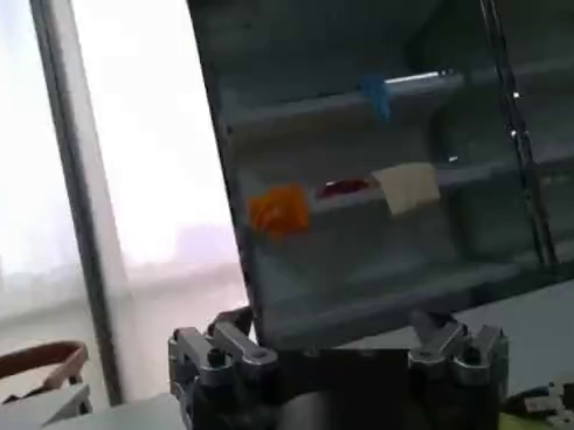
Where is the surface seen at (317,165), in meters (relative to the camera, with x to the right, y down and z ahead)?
(0.133, -0.212, 1.647)

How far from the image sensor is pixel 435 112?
5.273ft

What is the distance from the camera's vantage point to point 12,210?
5.766 feet

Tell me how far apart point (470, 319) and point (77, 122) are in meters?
1.806

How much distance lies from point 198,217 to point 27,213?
0.744 m

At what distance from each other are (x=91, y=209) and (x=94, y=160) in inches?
8.75

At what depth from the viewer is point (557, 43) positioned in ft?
5.754

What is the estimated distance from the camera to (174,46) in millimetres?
1845

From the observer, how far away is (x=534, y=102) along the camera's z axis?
5.660ft

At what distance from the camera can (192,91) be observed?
1829mm

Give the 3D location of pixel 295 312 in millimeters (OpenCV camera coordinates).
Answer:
(31, 336, 1326)

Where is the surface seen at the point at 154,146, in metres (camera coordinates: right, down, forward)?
(-0.600, -0.312, 1.802)

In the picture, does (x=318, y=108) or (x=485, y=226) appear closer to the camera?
(x=318, y=108)

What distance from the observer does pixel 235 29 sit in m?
1.461

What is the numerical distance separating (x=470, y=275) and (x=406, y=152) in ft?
2.083

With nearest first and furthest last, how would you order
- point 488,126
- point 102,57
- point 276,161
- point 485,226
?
1. point 488,126
2. point 485,226
3. point 276,161
4. point 102,57

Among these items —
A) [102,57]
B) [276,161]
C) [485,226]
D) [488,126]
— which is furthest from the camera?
[102,57]

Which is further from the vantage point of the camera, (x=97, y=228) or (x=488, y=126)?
(x=97, y=228)

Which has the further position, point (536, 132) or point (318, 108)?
point (536, 132)

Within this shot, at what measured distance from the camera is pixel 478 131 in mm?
1365

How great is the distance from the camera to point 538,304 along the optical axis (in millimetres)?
649

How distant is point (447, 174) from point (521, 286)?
487 mm

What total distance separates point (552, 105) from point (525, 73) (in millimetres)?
494
